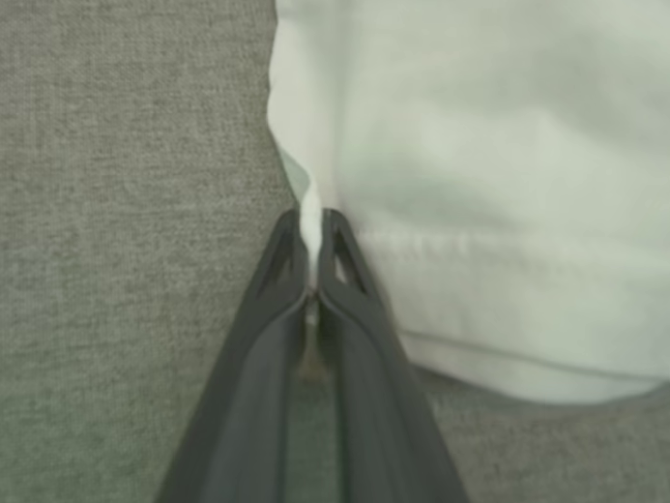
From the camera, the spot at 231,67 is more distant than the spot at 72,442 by 0.02 m.
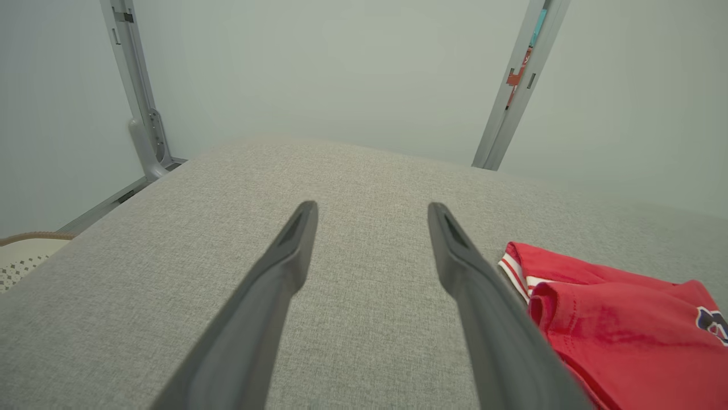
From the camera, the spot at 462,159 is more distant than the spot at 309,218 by 0.67 m.
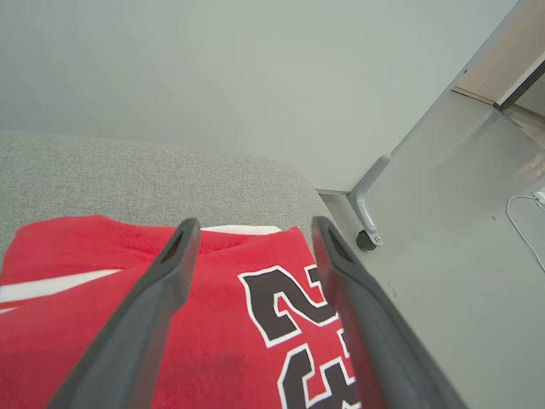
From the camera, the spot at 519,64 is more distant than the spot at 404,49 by 2.50 m.
